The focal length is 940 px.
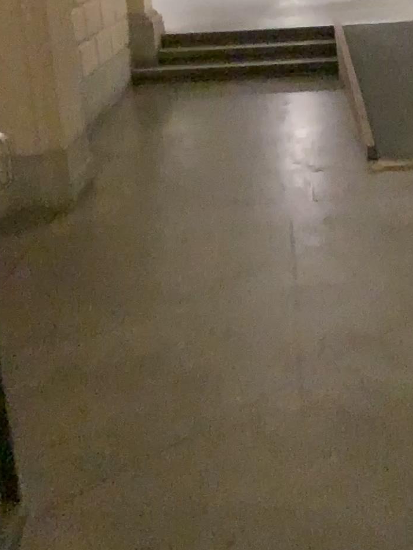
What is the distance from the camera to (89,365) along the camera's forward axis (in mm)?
3370

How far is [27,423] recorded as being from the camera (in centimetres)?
299

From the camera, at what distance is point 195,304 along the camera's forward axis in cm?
382

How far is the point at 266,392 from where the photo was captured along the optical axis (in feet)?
10.1

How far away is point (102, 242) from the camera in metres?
4.57

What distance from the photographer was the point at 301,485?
2555 millimetres

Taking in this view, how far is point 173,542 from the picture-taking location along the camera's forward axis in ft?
7.75

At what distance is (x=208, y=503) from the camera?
2.51 metres

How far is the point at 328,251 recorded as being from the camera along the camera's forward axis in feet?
13.9
